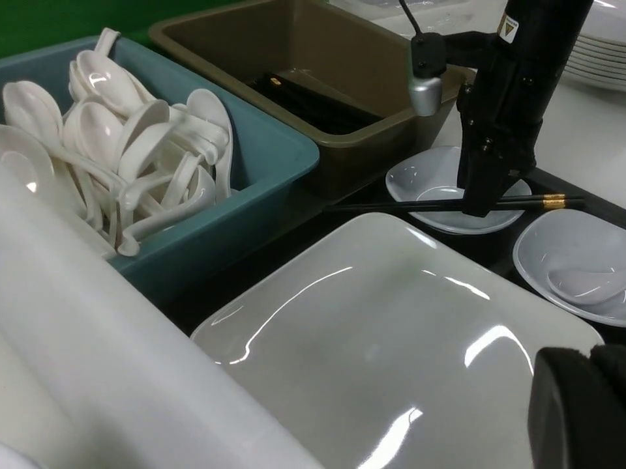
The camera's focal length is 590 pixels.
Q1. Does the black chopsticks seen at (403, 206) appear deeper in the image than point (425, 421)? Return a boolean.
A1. true

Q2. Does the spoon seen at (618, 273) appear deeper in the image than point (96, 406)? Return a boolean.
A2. true

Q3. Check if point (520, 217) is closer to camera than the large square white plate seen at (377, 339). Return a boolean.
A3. false

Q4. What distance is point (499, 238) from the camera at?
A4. 53cm

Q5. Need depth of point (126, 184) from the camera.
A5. 45cm

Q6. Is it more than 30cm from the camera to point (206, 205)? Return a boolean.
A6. true

